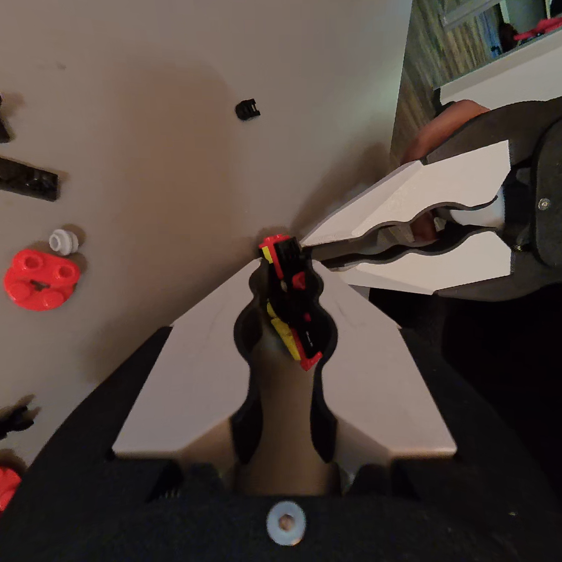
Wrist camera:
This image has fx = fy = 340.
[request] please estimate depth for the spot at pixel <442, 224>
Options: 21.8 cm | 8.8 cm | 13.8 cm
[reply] 21.8 cm
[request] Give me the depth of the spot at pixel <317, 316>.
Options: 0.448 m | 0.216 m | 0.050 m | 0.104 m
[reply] 0.104 m
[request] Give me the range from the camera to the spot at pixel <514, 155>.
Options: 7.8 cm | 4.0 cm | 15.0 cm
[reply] 15.0 cm
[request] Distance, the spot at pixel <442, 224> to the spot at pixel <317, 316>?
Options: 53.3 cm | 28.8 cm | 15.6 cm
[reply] 15.6 cm
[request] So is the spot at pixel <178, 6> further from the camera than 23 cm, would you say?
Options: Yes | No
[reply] No
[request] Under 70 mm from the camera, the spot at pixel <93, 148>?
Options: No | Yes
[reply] No
